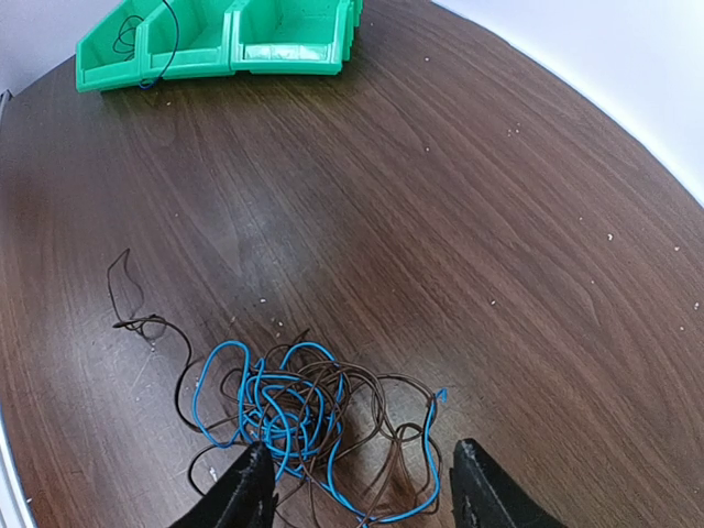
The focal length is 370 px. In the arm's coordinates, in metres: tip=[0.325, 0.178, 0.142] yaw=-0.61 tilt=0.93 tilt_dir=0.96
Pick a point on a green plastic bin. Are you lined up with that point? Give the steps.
Green plastic bin: at (253, 35)
Spot straight below the gripper: (363, 457)
Error right in the image ≈ -0.118 m
Error up in the image ≈ 0.402 m
Image right, in the arm's axes = (cos(yaw), sin(yaw)) = (cos(-0.61), sin(-0.61)) = (0.820, -0.573)
Image up, in the arm's axes = (-sin(yaw), cos(yaw)) = (0.573, 0.820)
Move = error right × image right + error up × image up = -0.118 × (0.820, -0.573) + 0.402 × (0.573, 0.820) = (0.134, 0.397) m
Target = tip + move = (0.325, 0.178) + (0.134, 0.397) = (0.459, 0.575) m
Length of the move = √(0.134² + 0.397²) = 0.419 m
Lined up (within 0.02 m)? 0.419 ≥ 0.02, so no
